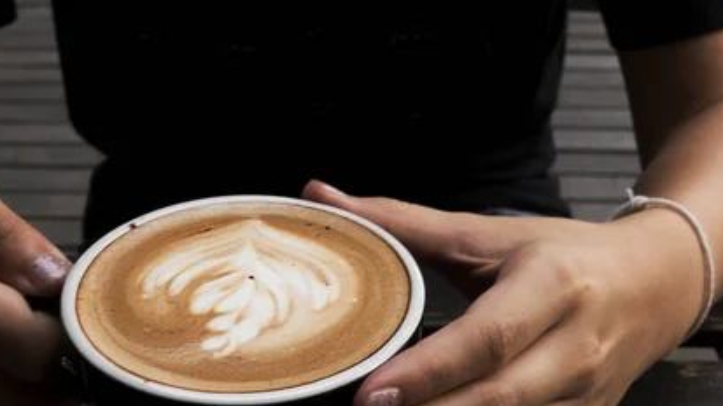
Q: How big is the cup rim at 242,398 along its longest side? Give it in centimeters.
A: Approx. 10.4 centimetres.
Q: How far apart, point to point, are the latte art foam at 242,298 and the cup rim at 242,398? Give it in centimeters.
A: Approx. 5.8 centimetres.
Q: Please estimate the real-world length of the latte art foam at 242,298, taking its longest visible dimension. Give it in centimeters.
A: Approx. 10.1 centimetres.
